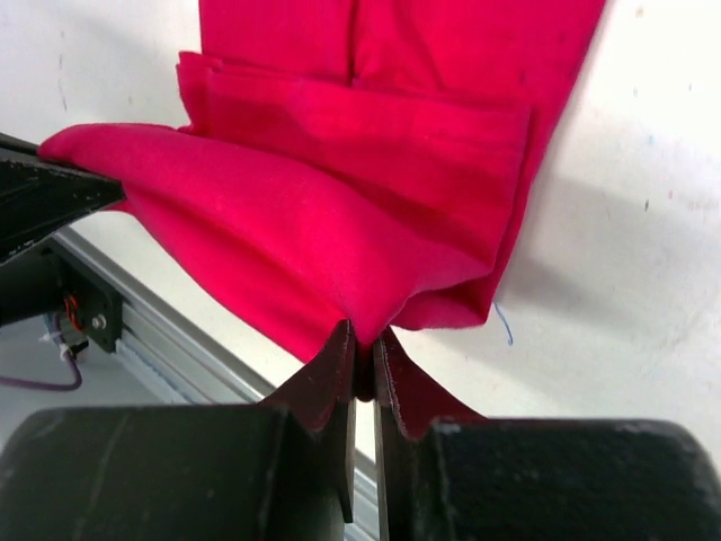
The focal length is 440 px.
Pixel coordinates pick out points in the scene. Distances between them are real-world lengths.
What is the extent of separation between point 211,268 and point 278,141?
0.304 ft

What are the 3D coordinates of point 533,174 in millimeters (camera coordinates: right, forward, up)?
(69, 185, 43)

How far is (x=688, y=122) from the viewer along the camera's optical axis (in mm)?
155

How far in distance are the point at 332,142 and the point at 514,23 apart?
0.099 metres

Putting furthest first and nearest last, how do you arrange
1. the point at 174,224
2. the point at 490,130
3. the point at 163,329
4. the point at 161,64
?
the point at 163,329
the point at 161,64
the point at 174,224
the point at 490,130

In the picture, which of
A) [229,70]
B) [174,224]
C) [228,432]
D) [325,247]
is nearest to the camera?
[228,432]

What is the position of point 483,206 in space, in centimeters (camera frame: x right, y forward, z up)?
(5.1, 19.8, 3.2)

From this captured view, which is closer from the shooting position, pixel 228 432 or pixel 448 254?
pixel 228 432

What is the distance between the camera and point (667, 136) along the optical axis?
0.160m

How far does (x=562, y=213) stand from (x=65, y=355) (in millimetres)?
534

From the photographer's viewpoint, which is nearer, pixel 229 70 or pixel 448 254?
pixel 448 254

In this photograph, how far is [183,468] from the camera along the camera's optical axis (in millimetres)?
31

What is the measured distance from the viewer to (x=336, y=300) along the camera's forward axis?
0.495 ft

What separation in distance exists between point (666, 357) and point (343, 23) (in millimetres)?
207

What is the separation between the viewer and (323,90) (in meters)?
0.223

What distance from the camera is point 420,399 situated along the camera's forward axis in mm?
84

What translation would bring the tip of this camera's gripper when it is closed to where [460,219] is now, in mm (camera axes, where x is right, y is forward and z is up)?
(43, 55, 45)

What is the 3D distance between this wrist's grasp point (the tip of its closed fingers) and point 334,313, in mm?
19

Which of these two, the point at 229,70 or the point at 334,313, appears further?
the point at 229,70

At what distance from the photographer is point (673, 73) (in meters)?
0.154

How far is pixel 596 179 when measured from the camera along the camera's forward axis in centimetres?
17.6

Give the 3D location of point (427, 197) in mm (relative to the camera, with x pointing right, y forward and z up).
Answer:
(27, 211, 38)

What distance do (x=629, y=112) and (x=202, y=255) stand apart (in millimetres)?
183

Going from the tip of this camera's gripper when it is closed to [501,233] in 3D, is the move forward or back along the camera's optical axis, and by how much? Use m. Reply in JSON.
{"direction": "forward", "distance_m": 0.047}

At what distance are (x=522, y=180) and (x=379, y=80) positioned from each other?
83mm

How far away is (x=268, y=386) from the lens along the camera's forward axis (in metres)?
0.329

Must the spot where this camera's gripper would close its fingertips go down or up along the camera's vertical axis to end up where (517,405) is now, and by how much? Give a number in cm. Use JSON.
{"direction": "down", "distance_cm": 4.6}
